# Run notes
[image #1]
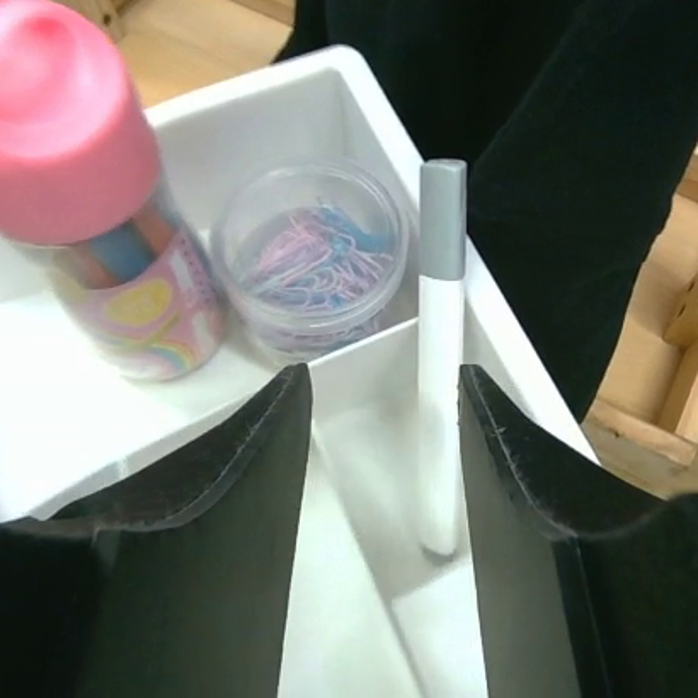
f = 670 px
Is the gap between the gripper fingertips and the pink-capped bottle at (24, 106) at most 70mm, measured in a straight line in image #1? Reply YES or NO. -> NO
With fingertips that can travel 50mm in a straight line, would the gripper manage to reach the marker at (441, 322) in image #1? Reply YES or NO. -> YES
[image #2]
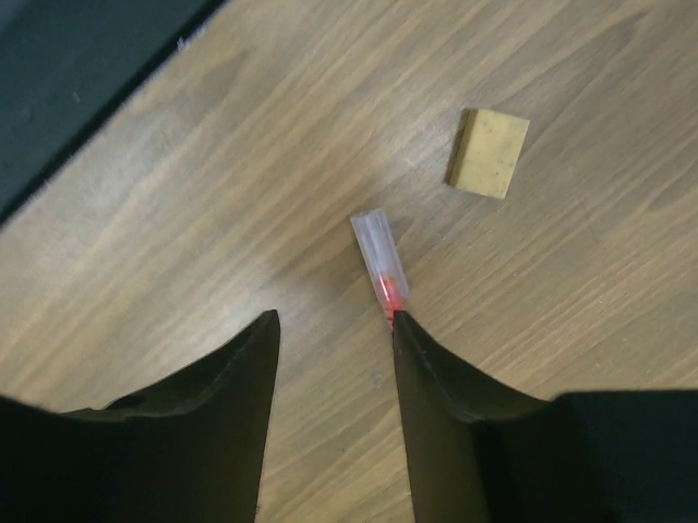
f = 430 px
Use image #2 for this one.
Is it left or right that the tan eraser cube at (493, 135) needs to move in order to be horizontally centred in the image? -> left
